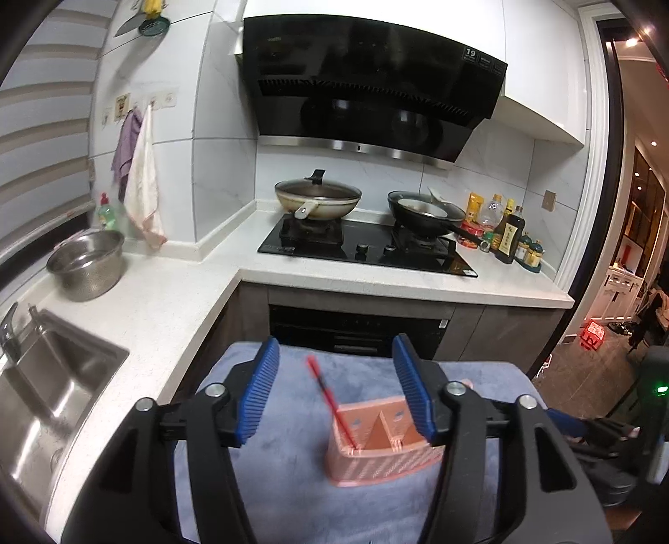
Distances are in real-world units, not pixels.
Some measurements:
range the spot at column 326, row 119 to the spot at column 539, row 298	1099 mm
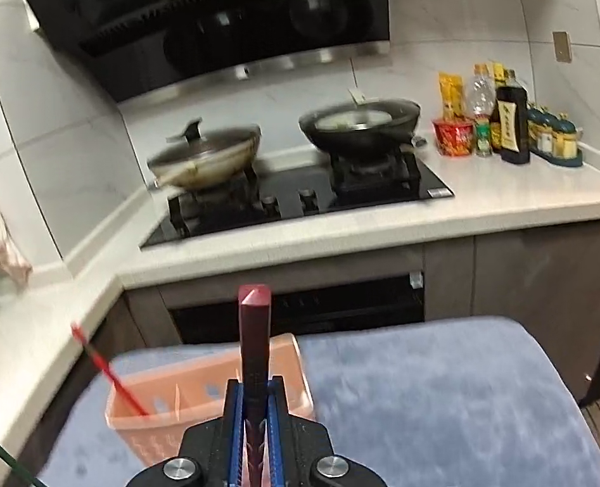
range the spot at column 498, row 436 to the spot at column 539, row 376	116 mm
